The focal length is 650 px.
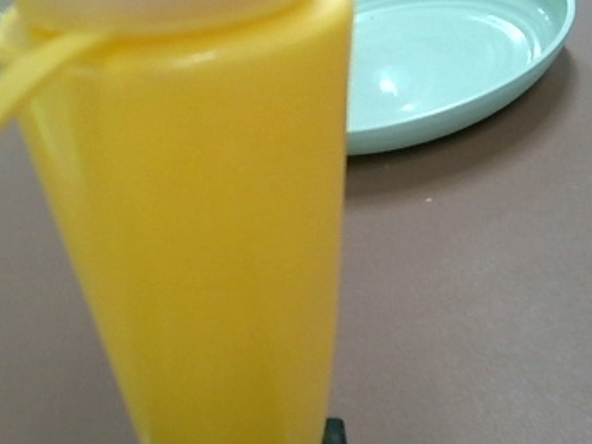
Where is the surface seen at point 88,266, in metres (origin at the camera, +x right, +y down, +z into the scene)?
(-0.024, 0.005, 0.077)

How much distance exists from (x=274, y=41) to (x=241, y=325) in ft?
0.12

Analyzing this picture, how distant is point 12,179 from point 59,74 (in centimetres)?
35.4

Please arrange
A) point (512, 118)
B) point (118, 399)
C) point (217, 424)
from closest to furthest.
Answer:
1. point (217, 424)
2. point (118, 399)
3. point (512, 118)

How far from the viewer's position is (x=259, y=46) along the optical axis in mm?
64

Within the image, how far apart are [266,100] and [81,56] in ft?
0.06

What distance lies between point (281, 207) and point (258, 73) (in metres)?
0.02

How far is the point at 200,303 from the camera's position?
7.7cm

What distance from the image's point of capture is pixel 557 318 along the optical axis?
8.15 inches

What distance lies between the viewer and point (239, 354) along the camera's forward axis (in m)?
0.08

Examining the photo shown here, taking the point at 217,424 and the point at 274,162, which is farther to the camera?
the point at 217,424

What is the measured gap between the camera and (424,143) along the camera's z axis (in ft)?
0.98

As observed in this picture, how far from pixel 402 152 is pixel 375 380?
12.6 centimetres

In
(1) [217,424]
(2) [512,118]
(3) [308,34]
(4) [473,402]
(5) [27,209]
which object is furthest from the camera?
(5) [27,209]

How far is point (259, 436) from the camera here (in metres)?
0.10

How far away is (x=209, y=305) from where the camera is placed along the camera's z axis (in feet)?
0.25

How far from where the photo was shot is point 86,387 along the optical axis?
0.24 meters

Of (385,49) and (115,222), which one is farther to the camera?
(385,49)

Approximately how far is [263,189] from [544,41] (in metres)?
0.29

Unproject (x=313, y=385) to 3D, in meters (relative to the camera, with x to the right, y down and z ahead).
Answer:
(0.003, 0.025, 0.099)

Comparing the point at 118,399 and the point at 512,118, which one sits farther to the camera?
the point at 512,118

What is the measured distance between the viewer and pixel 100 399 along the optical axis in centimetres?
23.2

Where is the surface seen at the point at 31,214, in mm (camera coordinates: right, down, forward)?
(-141, -4, 347)
